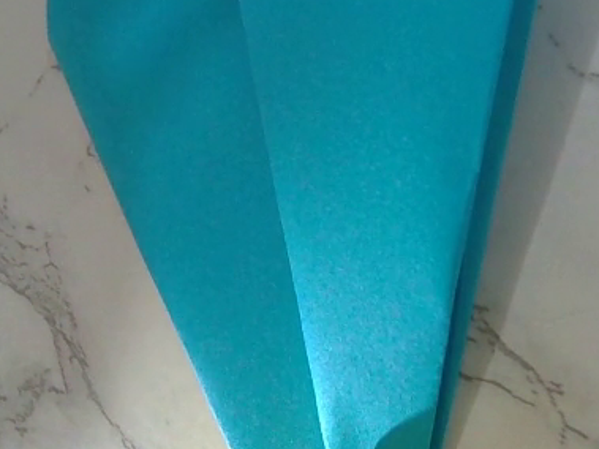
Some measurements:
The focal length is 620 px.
Query: Check if pixel 572,146 is closer to camera than pixel 141,233. Return a boolean.
Result: true
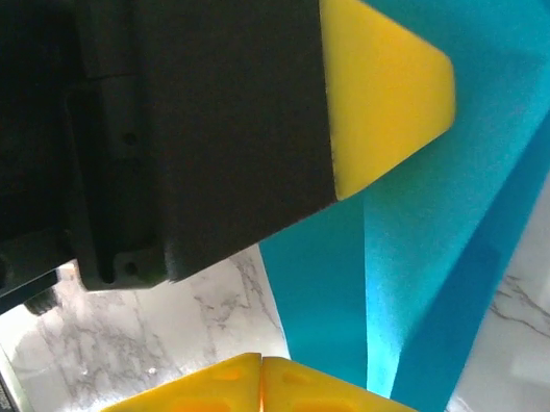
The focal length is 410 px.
Query: Check if pixel 185,243 is closer to camera than pixel 55,346. Return a boolean.
Result: true
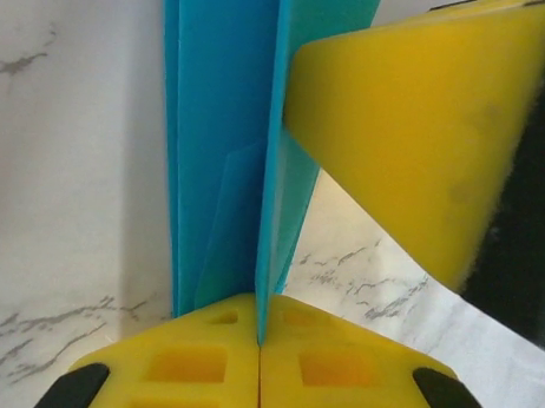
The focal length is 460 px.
Query: Check if pixel 244,226 is closer to camera than pixel 23,323. Return a boolean.
Result: false
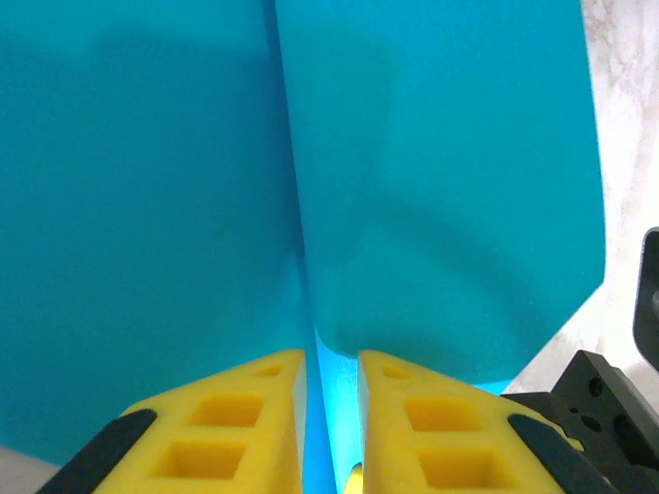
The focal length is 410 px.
Query: Check if pixel 482,415 is closer to camera than pixel 640,457. Return a boolean.
Result: true
